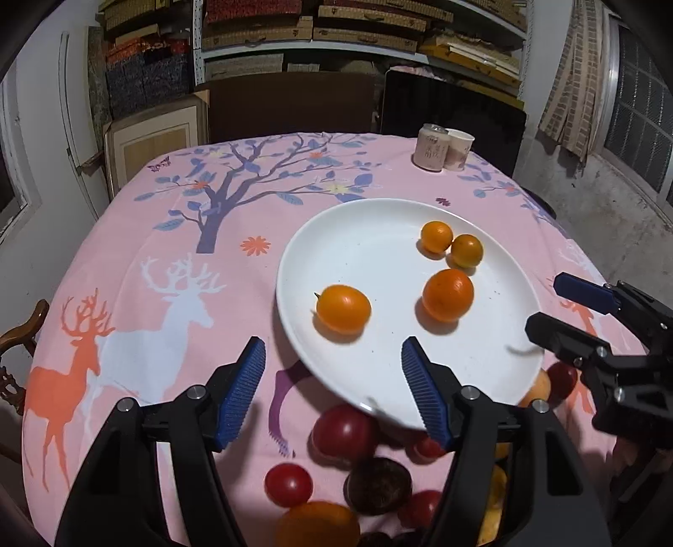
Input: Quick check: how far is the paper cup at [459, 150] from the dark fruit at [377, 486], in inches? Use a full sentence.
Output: The distance of the paper cup at [459, 150] from the dark fruit at [377, 486] is about 22.2 inches.
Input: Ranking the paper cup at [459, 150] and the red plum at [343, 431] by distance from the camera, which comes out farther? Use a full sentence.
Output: Seen from the camera, of the paper cup at [459, 150] and the red plum at [343, 431] the further one is the paper cup.
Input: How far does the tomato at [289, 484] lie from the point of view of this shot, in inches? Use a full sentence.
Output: Looking through the camera, the tomato at [289, 484] is about 4.4 inches away.
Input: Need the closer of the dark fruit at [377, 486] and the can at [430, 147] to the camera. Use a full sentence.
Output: From the camera's viewpoint, the closer of the dark fruit at [377, 486] and the can at [430, 147] is the dark fruit.
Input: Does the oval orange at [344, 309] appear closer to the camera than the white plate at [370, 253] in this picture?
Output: yes
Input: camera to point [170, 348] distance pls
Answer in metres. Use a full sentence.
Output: The range from the camera to point [170, 348] is 0.180 metres.
